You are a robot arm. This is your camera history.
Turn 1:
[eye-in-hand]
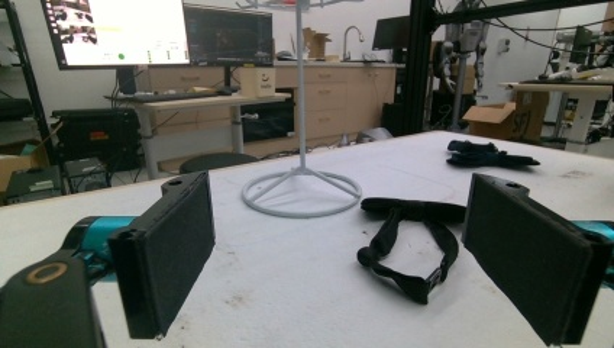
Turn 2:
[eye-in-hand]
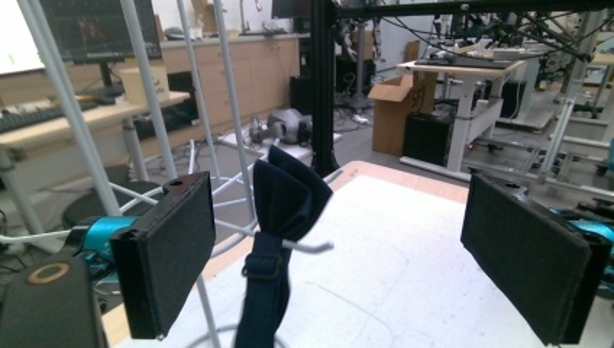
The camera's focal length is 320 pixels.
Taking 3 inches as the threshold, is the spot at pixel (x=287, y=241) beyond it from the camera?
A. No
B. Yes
B. Yes
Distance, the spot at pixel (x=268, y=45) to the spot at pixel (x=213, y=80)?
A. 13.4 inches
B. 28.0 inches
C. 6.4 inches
B. 28.0 inches
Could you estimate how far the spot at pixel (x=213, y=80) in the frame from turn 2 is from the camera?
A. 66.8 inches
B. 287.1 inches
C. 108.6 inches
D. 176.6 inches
C. 108.6 inches
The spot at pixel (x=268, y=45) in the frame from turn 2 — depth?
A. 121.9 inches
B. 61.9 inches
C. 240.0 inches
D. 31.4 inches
A. 121.9 inches
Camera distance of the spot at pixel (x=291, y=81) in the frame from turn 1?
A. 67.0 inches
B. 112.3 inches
B. 112.3 inches
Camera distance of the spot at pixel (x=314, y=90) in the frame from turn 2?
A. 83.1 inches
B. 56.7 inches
B. 56.7 inches
